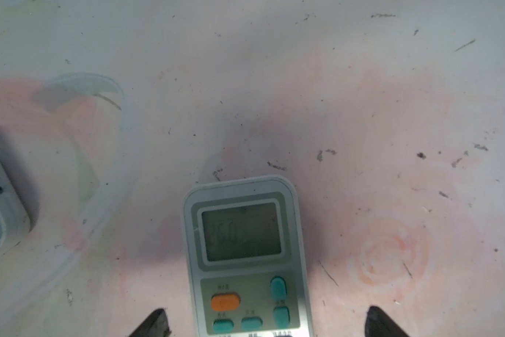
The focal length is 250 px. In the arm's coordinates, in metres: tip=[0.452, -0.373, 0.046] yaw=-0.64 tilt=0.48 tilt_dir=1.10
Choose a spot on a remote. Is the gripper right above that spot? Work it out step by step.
Remote: pixel (245, 233)
Going straight down, the gripper lands at: (265, 295)
Error right in the picture ≈ -0.009 m
Error up in the picture ≈ 0.027 m
Picture right, in the arm's axes = (cos(yaw), sin(yaw)) = (cos(-0.64), sin(-0.64)) = (0.802, -0.597)
Picture up, in the arm's axes = (-sin(yaw), cos(yaw)) = (0.597, 0.802)
Move = error right × picture right + error up × picture up = -0.009 × (0.802, -0.597) + 0.027 × (0.597, 0.802) = (0.009, 0.027) m
Goal = tip + move = (0.452, -0.373) + (0.009, 0.027) = (0.461, -0.346) m
Distance to move = √(0.009² + 0.027²) = 0.028 m
Lined up (within 0.02 m)? 0.028 ≥ 0.02, so no
